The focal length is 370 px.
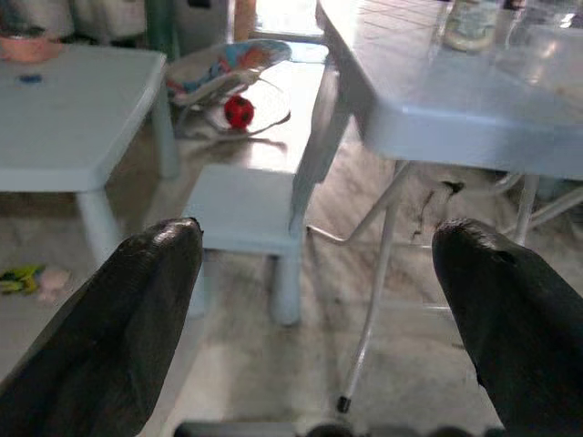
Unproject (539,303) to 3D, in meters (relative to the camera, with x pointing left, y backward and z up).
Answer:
(-0.042, -0.064, -0.015)

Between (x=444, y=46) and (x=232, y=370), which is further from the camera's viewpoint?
(x=232, y=370)

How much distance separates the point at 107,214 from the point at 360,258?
74.9cm

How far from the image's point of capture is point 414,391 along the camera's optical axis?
86.5 centimetres

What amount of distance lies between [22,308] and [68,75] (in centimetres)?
59.4

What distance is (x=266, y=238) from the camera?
2.659ft

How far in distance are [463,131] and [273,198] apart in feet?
2.155

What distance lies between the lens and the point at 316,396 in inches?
32.79

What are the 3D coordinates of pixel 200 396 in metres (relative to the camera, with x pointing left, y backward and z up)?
(0.210, -0.801, -0.390)

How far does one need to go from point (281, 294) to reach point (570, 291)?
857 mm

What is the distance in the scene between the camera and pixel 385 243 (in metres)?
0.836

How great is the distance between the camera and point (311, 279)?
108.0 cm

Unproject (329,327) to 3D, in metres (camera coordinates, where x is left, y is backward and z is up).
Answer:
(-0.085, -0.967, -0.286)

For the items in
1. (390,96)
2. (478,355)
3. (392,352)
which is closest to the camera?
(478,355)

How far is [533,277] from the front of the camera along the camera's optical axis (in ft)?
0.225

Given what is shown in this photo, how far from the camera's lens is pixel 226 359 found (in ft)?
2.855

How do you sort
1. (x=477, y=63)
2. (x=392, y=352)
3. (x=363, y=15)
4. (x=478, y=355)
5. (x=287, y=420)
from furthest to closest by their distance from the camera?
(x=392, y=352), (x=287, y=420), (x=363, y=15), (x=477, y=63), (x=478, y=355)

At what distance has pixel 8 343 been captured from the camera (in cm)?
82.2

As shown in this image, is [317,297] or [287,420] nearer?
[287,420]

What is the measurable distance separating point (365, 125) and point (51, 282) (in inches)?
37.33

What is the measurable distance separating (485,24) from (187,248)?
1.588 feet

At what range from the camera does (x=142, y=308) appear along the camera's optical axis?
2.51 inches
